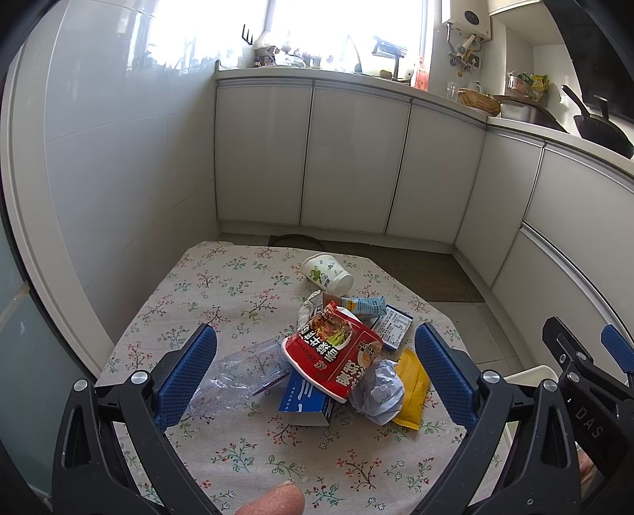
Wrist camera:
Find the distance between the point at column 223, row 191 and the camera.
A. 0.579 metres
B. 1.119 metres
B. 1.119 metres
Measured from the camera, is the point at column 150, row 82 farther than the point at column 415, row 147?
A. Yes
B. No
B. No
For my depth test, please say which of the point at column 154, row 329 and the point at column 338, row 216 is the farther object.
A. the point at column 154, row 329
B. the point at column 338, row 216
B. the point at column 338, row 216
What's nearer the camera in this picture, the point at column 400, row 354 or the point at column 312, row 290?
A. the point at column 312, row 290
B. the point at column 400, row 354
B. the point at column 400, row 354
Measure how far the point at column 154, row 329 and the point at column 338, row 216 are from each other.
A. 0.960 metres
B. 2.093 metres
C. 0.441 metres
D. 0.202 metres
A. 0.960 metres
